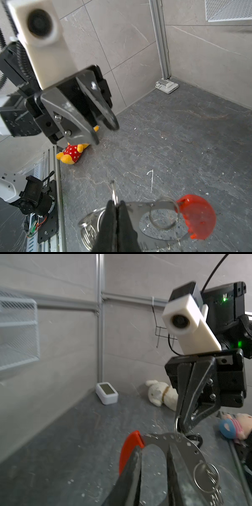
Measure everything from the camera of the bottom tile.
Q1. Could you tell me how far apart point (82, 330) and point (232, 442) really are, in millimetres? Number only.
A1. 808

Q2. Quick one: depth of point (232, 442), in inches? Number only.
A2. 21

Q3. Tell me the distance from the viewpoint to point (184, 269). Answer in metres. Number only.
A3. 0.55

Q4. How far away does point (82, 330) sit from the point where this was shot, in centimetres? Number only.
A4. 70

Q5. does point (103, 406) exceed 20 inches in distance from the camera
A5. Yes

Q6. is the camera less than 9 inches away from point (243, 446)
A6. No

